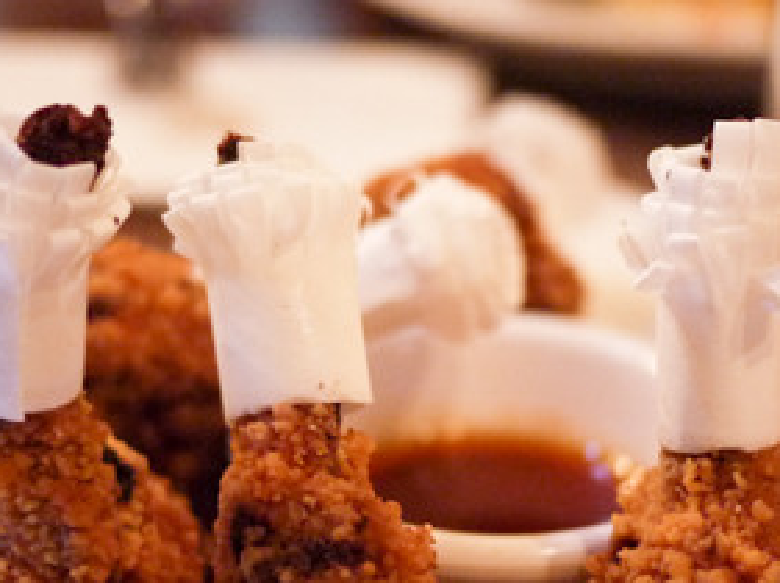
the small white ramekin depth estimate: 40.3 centimeters
